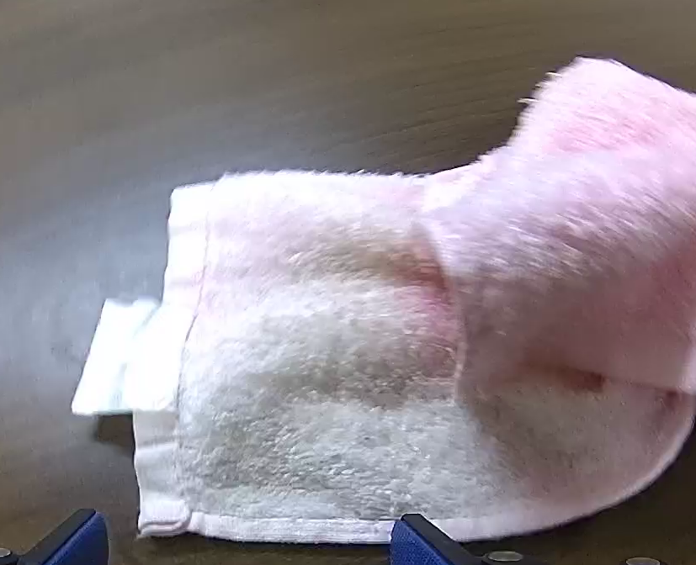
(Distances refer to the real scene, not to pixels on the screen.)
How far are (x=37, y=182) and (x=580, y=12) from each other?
314 mm

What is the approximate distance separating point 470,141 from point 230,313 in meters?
0.133

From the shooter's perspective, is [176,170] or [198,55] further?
[198,55]

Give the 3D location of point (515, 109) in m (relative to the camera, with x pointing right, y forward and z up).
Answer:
(0.076, 0.269, 0.079)

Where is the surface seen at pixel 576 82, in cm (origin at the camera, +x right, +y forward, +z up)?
(8.2, 20.6, 7.2)

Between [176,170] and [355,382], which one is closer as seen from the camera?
[355,382]

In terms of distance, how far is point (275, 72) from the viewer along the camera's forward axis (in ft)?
0.932

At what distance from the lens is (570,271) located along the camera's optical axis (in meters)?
0.137

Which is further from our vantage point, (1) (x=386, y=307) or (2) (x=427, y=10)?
(2) (x=427, y=10)

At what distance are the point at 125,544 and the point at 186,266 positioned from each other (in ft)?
0.277

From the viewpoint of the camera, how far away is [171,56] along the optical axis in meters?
0.298

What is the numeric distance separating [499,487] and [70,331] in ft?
0.470

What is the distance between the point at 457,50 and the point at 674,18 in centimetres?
18.1

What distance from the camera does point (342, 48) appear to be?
11.76 inches

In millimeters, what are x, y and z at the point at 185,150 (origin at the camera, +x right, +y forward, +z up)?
(-65, 250, 56)

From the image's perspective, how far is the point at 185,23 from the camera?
321mm

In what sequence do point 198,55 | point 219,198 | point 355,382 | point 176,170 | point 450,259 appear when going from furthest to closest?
point 198,55, point 176,170, point 219,198, point 355,382, point 450,259

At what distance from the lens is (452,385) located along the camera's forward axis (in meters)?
0.164

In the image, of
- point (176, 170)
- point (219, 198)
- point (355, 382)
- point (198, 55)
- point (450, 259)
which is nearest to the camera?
point (450, 259)

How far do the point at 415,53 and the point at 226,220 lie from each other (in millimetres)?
160

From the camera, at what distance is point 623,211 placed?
5.40 inches

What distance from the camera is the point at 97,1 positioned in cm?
35.1

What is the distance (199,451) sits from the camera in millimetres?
155
